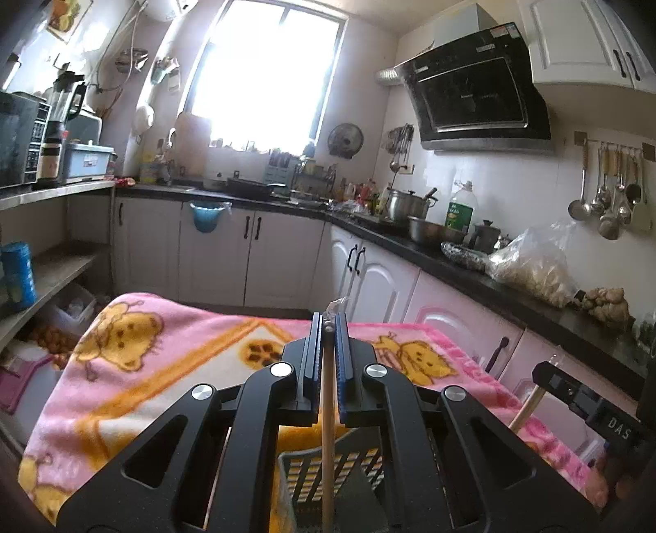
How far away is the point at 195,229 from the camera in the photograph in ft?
3.972

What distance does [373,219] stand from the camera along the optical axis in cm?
111.2

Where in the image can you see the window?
(263,74)

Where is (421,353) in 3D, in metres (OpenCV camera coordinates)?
(0.208, 0.204, 0.508)

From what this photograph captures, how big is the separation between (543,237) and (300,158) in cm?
170.9

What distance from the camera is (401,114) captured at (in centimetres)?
173.8

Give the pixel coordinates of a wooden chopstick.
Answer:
[327, 431]

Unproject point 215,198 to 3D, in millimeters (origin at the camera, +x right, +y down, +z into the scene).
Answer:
(-583, -328, 1196)

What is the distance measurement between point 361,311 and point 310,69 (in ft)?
6.445

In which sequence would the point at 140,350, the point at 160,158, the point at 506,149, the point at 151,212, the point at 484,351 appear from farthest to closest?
the point at 160,158 → the point at 151,212 → the point at 506,149 → the point at 484,351 → the point at 140,350

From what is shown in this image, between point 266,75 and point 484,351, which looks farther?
point 266,75

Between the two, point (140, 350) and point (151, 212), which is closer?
point (140, 350)

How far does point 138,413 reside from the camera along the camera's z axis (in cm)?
20.3

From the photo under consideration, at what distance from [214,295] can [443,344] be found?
1244 mm

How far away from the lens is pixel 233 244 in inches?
51.73

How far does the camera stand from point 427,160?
4.844 ft

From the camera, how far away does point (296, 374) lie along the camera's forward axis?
8.1 cm

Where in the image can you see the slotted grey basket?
(360, 495)

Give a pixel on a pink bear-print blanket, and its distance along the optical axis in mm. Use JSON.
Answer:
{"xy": [164, 369], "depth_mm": 295}

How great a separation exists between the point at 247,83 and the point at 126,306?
6.365ft

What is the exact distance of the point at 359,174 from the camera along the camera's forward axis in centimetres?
198.8
